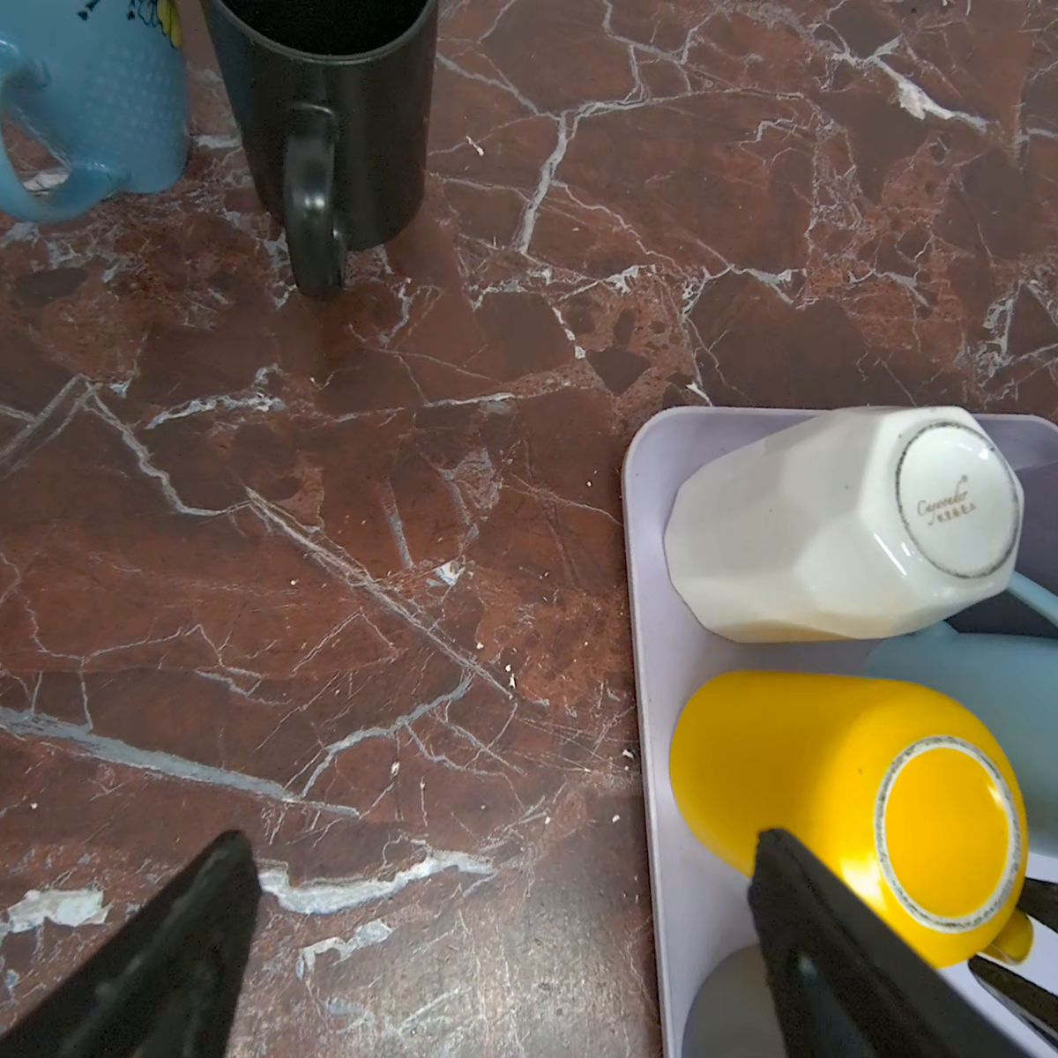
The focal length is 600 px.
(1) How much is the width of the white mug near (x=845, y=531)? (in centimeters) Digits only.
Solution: 7.5
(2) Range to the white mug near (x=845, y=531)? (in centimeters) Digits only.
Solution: 18.4
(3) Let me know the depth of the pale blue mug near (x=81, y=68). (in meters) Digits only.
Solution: 0.193
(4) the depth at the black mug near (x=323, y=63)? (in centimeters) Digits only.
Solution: 18.6
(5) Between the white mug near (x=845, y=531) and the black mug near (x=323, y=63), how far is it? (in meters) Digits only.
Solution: 0.213
